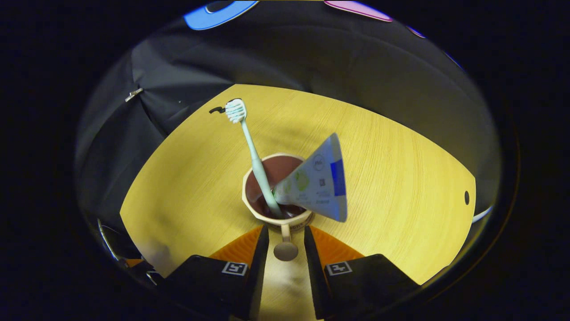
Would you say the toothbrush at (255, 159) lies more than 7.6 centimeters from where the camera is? Yes.
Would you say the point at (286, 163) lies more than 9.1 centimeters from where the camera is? Yes.
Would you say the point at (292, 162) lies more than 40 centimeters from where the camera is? No.
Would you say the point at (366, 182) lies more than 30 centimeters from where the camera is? No.
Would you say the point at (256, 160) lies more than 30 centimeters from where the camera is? No.
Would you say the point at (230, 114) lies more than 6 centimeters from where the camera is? Yes.
